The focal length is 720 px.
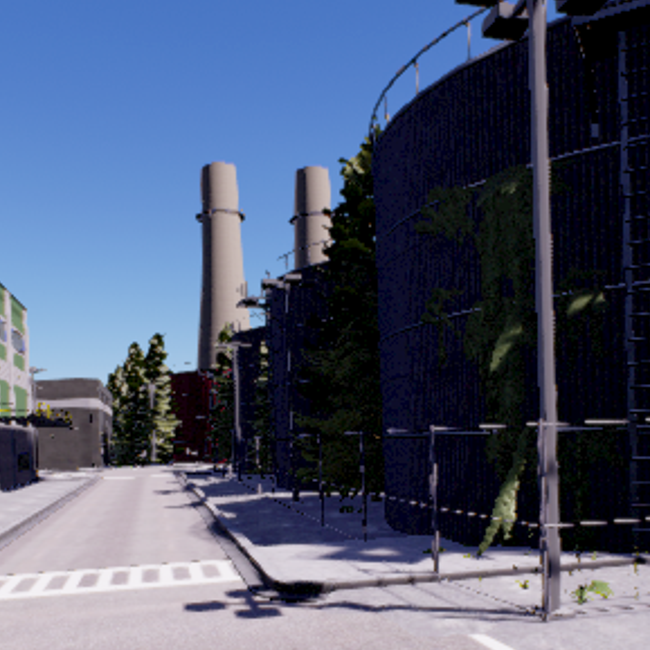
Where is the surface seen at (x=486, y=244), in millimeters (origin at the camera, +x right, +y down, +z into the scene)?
(3988, -1813, 18551)

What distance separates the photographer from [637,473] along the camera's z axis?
15629 mm

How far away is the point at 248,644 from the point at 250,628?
2.98 ft

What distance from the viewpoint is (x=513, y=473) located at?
16273 millimetres

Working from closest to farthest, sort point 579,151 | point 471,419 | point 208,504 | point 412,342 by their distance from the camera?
1. point 579,151
2. point 471,419
3. point 412,342
4. point 208,504

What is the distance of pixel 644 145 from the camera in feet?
53.4

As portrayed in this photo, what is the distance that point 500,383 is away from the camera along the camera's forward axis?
17764 millimetres

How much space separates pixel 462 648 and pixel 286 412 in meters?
31.6

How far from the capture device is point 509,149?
18428mm

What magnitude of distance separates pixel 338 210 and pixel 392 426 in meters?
13.2

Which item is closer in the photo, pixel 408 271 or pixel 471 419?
pixel 471 419

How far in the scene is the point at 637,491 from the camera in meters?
15.6

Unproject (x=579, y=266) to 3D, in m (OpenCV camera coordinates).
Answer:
(5.74, -1.15, 16.93)

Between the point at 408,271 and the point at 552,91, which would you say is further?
the point at 408,271

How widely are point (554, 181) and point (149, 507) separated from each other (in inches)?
967

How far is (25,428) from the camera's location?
60661mm

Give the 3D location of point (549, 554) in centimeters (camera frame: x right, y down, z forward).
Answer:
(359, 370, 1108)

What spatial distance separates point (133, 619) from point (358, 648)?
14.7 feet

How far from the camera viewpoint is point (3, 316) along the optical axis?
54.8 meters

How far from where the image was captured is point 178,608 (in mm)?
12761

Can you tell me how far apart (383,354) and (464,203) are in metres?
6.14

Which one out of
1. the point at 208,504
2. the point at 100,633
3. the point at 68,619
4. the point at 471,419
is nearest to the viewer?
the point at 100,633

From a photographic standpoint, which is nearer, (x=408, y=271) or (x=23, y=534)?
(x=408, y=271)
